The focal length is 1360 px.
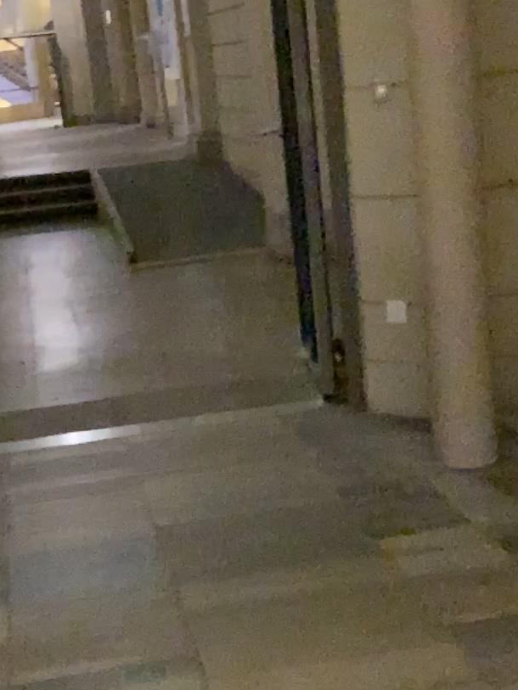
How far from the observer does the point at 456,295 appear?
171 inches

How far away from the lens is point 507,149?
474 cm

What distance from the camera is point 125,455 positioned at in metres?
4.86

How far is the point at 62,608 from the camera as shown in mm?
3606

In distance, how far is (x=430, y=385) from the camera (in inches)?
190

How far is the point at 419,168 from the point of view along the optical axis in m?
4.58

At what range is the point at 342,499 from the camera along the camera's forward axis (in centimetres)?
425

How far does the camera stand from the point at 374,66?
191 inches

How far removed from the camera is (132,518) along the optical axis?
13.9ft
